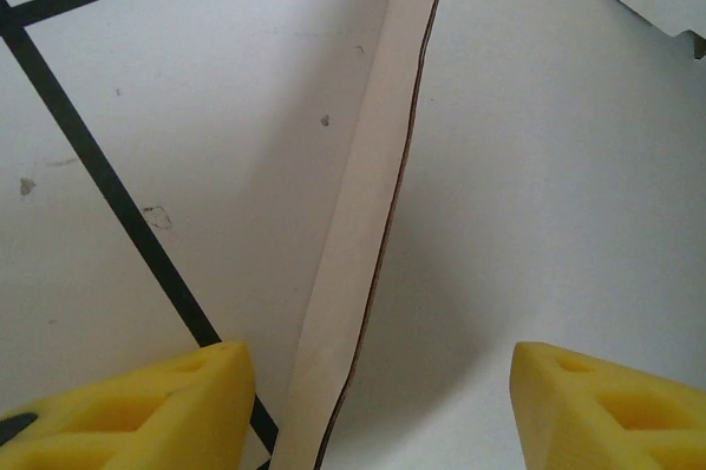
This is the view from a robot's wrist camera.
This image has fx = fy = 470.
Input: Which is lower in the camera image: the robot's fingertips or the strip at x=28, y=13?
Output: the robot's fingertips
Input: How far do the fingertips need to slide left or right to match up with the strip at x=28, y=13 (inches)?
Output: 2.6 to the left
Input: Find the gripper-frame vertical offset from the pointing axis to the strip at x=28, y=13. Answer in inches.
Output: 2.5 up
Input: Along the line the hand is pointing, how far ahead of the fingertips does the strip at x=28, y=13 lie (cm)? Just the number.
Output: 2.2
